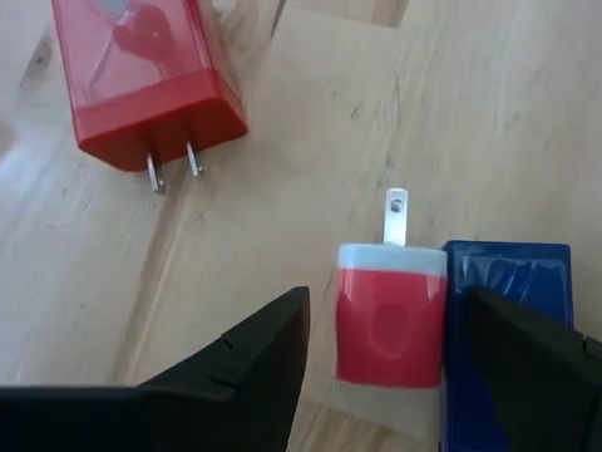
* **the blue block from gripper fingertips:** 36 mm
* **the red plug charger seen at [157, 106] depth from viewpoint:** 109 mm
* **sideways offset of the red plug charger seen at [157, 106] from fingertips:** 64 mm to the left
* **wrist-cam vertical offset from the tool axis to the red plug charger seen at [157, 106]:** 50 mm up
